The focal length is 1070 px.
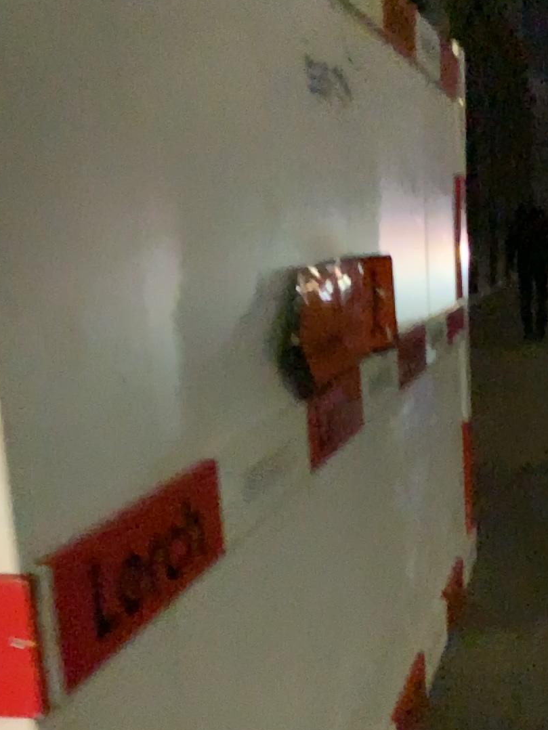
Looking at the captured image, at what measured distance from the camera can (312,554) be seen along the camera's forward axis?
2.22 meters

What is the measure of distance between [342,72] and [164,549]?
1465mm

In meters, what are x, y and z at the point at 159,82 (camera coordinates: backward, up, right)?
(-1.49, 0.38, -0.15)

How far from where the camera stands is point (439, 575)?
4.45 metres

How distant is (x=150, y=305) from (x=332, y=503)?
1164mm

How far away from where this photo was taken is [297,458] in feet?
6.88

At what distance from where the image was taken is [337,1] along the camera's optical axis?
2516mm

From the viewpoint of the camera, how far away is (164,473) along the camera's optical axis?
1.45 metres

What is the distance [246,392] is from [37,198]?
78 centimetres

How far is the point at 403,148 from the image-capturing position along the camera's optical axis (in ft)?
10.7

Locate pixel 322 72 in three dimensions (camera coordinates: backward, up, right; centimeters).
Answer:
(-238, 63, 11)

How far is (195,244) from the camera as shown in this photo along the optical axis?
1654 millimetres

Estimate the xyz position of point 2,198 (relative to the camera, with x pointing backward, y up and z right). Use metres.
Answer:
(-1.07, 0.16, -0.26)

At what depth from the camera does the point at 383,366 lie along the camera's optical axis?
3228 millimetres

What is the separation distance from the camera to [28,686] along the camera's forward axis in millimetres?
1106
